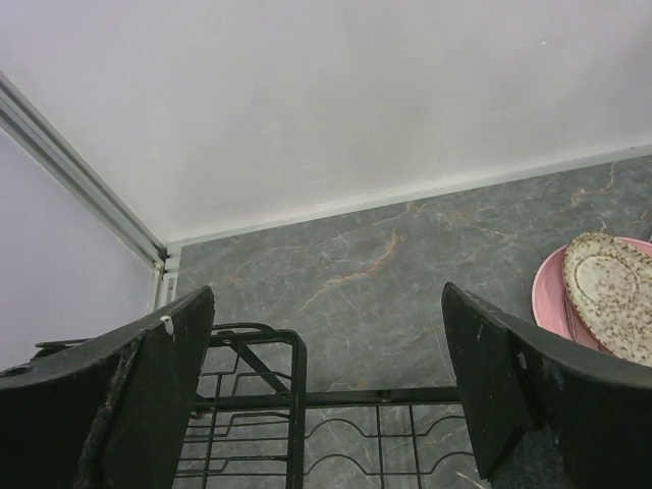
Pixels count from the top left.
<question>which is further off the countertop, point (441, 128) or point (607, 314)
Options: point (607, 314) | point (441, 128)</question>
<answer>point (441, 128)</answer>
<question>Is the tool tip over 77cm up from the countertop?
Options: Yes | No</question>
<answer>No</answer>
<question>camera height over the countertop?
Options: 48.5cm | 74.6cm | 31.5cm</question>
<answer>48.5cm</answer>
